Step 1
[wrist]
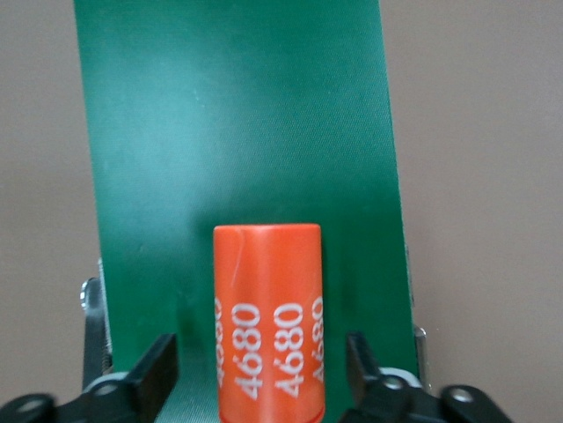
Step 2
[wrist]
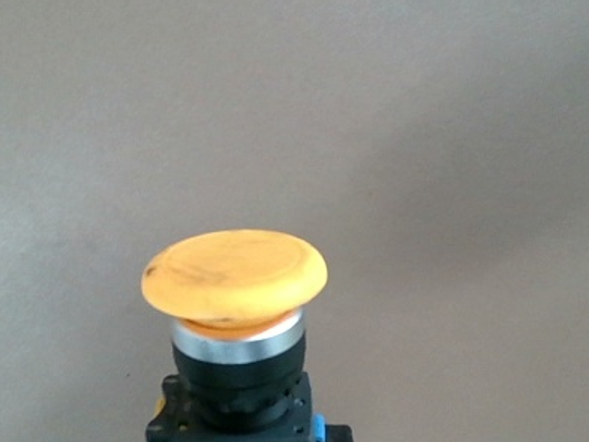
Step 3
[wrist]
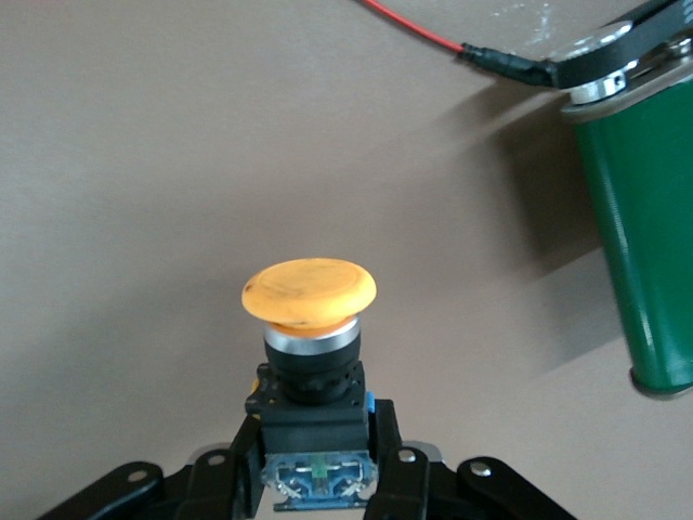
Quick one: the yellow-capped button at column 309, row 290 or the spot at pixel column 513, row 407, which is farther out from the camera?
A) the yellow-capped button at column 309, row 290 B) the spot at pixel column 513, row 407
B
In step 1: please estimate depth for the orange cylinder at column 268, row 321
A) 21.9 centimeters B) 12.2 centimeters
B
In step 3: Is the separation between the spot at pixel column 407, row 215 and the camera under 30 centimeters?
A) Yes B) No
A
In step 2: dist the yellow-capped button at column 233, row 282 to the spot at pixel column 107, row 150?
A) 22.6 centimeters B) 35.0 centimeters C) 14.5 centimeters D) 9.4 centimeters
C
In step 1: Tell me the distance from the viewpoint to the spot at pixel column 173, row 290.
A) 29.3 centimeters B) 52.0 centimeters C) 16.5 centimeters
C
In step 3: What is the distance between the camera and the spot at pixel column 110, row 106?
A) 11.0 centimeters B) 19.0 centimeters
B
